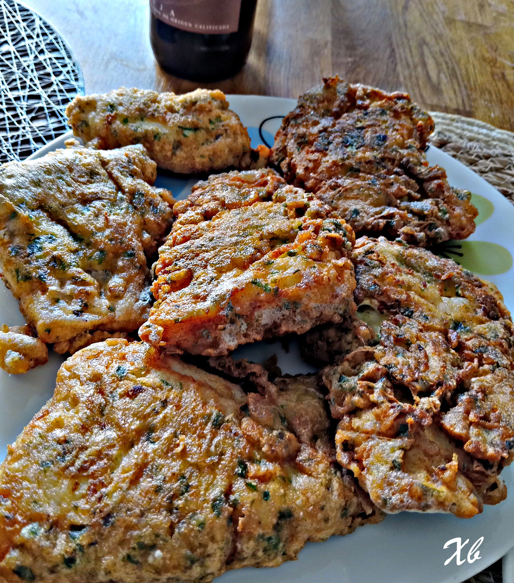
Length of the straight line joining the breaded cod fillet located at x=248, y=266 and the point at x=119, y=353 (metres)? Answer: Somewhere around 0.073 m.
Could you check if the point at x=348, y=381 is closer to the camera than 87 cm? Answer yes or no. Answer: Yes
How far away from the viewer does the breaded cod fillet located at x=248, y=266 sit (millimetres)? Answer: The depth is 376 mm.
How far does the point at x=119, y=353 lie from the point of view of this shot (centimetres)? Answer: Close to 36.2 cm.
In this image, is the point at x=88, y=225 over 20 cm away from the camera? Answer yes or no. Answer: Yes
